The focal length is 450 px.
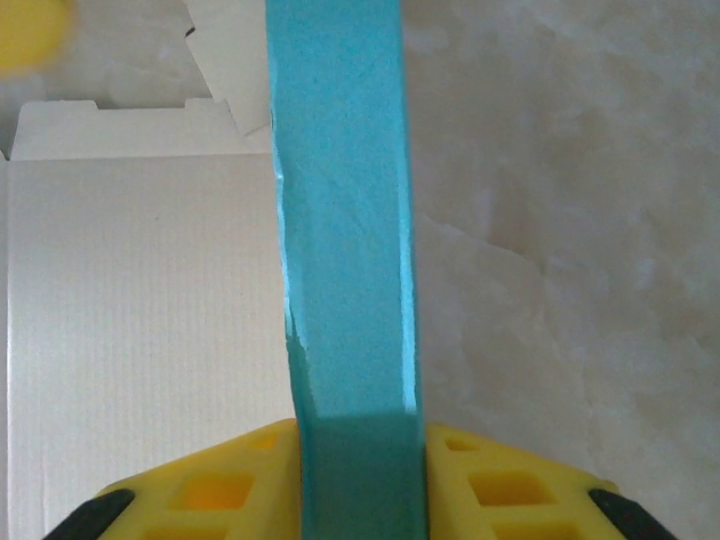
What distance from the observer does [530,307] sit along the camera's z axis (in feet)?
0.706

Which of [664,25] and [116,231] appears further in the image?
[664,25]

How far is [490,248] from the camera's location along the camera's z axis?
21.6 cm

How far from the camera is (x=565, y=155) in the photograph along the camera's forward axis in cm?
22.2

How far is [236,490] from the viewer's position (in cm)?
7.1

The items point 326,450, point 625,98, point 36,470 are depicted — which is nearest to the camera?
point 326,450

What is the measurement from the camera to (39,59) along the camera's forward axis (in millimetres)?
210

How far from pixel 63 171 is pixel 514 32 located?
22.8 cm

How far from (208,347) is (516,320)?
0.144 m

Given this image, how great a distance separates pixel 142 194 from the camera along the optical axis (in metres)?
0.208

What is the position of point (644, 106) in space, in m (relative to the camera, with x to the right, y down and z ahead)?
(0.144, -0.083, 0.226)

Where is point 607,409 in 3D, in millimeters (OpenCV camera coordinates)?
(119, 67, 214)

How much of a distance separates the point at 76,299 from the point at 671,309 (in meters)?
0.283

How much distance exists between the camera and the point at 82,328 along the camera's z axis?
20.2 cm

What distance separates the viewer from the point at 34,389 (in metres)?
0.198

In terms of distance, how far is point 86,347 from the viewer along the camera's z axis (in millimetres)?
201

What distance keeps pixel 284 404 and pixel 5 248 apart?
14.6 centimetres

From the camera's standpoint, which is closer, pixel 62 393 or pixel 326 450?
pixel 326 450

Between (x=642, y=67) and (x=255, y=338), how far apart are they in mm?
235

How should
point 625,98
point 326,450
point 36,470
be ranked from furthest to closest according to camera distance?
1. point 625,98
2. point 36,470
3. point 326,450

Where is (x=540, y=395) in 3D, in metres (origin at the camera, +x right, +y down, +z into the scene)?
(0.085, 0.060, 0.212)

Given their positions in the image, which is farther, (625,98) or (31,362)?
(625,98)

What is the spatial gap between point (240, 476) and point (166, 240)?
16.1 cm
